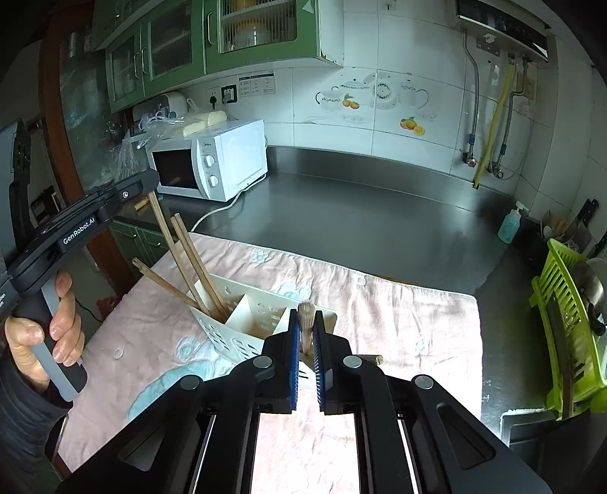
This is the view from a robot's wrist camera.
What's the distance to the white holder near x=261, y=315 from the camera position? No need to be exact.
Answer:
Looks like 322 mm.
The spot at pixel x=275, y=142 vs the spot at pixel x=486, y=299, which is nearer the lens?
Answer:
the spot at pixel x=486, y=299
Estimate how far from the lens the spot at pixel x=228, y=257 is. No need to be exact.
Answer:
558 mm.
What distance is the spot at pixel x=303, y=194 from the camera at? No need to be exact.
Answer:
It's roughly 831 mm from the lens.
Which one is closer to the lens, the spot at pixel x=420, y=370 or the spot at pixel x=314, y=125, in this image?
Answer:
The spot at pixel x=420, y=370 is closest.
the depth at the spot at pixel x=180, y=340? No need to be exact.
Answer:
Close to 383 mm.
